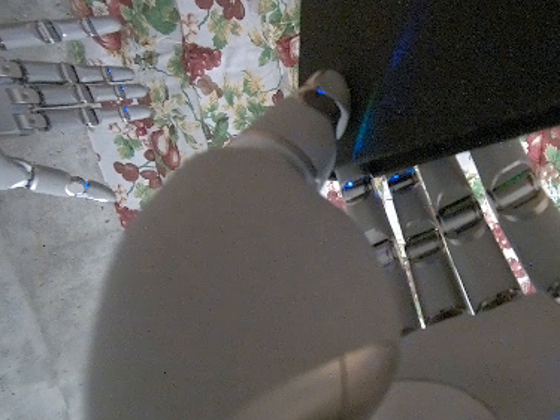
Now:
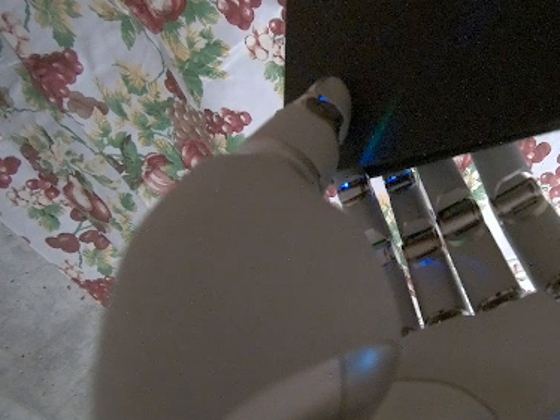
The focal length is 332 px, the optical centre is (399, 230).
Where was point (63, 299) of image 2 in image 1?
[95, 216]
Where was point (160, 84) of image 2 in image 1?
[269, 95]
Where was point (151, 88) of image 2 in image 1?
[260, 95]
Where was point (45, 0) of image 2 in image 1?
[221, 18]
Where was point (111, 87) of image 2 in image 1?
[232, 82]
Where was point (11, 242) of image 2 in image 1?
[84, 154]
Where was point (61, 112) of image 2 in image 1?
[189, 84]
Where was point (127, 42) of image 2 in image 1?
[261, 62]
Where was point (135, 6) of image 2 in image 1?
[281, 46]
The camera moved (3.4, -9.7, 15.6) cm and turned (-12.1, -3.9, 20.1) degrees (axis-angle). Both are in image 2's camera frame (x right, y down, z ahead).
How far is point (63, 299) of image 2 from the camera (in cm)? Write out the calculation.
Same point in image 1: (95, 216)
Lens distortion: small
Without the rotation = (95, 216) rotated by (12.1, 3.9, -20.1) degrees = (135, 246)
Disparity in x = 135 - 63 = 72 px
Pixels from centre = 135 - 399 = -264 px
Depth = (focal length * move right - pixels from centre * move ahead) / disparity = (332 * 3.4 - (-264) * 15.6) / 72 = (1128.8 - (-4118.4)) / 72 = 5247.2 / 72 = 72.9 cm
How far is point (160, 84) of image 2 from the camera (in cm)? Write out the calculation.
Same point in image 1: (269, 95)
Lens distortion: small, but non-square pixels can throw off triangulation
Depth by eye: about 50.7 cm
